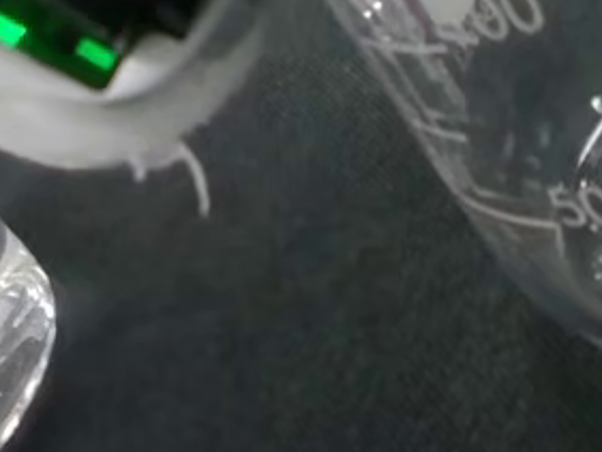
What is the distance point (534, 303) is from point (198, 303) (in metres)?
0.051

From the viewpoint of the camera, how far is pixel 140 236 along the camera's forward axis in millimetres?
191

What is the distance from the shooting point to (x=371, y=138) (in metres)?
0.176

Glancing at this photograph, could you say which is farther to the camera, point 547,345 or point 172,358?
point 172,358

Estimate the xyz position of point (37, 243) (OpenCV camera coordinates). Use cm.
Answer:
(-4.2, 0.3, 20.8)

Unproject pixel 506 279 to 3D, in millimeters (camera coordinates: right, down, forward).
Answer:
(22, 6, 139)

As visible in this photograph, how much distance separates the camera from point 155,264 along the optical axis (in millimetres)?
182

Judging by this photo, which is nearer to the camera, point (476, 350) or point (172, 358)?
point (476, 350)

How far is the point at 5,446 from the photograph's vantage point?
168 millimetres

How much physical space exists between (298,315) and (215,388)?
1.3 cm

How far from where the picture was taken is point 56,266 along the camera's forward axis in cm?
19.8

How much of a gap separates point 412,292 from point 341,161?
35mm

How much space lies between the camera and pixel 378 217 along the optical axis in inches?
6.34

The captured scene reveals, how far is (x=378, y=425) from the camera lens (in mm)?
132

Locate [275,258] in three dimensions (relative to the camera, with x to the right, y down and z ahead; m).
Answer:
(-0.003, 0.004, 0.167)

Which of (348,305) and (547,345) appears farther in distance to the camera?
(348,305)

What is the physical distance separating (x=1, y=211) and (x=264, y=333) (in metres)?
0.086

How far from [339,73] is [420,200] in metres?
0.042

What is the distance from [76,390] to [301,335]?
0.115 feet

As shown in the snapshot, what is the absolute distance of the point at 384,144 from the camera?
0.568 feet

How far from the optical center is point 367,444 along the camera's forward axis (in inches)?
5.16
